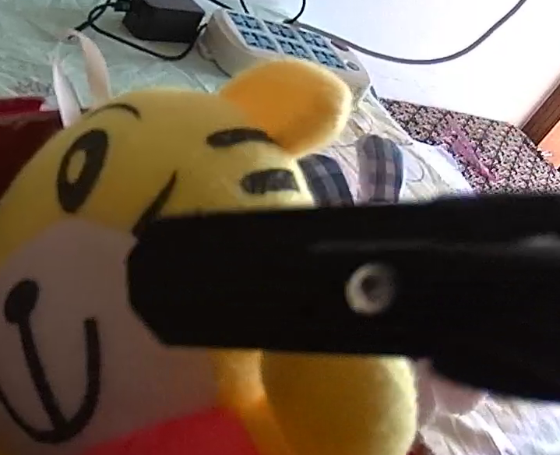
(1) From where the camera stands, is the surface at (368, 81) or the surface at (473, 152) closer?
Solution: The surface at (368, 81).
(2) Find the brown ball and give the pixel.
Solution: No brown ball in view.
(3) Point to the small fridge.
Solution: Not found.
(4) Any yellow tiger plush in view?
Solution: Yes.
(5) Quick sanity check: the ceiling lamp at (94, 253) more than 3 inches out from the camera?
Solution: No ceiling lamp visible.
